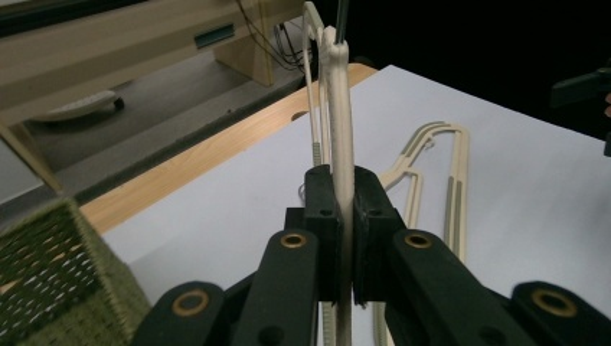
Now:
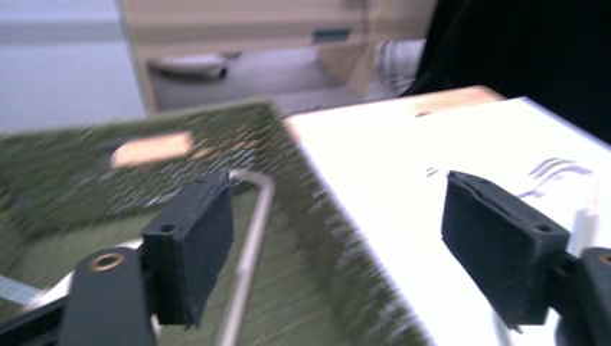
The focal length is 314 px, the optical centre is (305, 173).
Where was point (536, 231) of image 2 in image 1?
on the gripper
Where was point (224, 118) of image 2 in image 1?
[13, 243]
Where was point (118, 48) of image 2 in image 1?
out of view
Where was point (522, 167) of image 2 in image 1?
[396, 148]
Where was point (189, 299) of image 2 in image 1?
on the gripper
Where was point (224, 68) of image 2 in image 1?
[117, 99]
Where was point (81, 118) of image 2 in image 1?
out of view
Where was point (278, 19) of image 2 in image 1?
[150, 35]
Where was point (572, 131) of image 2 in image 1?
[440, 89]
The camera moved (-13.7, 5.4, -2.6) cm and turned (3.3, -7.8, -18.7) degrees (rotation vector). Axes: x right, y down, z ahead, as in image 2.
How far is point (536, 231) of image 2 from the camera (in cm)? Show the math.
In image 1: it moves with the camera, so can't triangulate
Estimated depth ≈ 6.7 cm
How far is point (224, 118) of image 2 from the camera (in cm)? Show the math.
In image 1: (13, 243)
Lens distortion: small
With the camera's turn undone = (13, 243) rotated by (-3.3, 7.8, 18.7) degrees = (74, 172)
Disparity in x = 74 − 224 = -150 px
Pixels from centre = 74 − 305 = -231 px
Depth = (focal length × move right − pixels from centre × move ahead) ÷ disparity = (314 × (-13.7) − (-231) × (-2.6)) ÷ (-150) = (-4301.8 − 600.6) ÷ (-150) = -4902.4 ÷ (-150) = 32.7 cm
